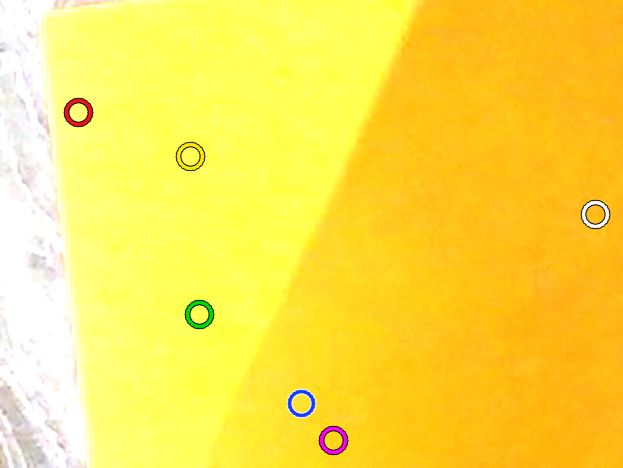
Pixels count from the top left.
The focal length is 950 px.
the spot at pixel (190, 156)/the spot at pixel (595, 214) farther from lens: The spot at pixel (190, 156).
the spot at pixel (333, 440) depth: 8cm.
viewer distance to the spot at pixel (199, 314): 8cm.
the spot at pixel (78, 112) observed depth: 9cm.
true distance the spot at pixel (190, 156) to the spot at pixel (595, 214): 4cm.
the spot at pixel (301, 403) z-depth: 8cm.
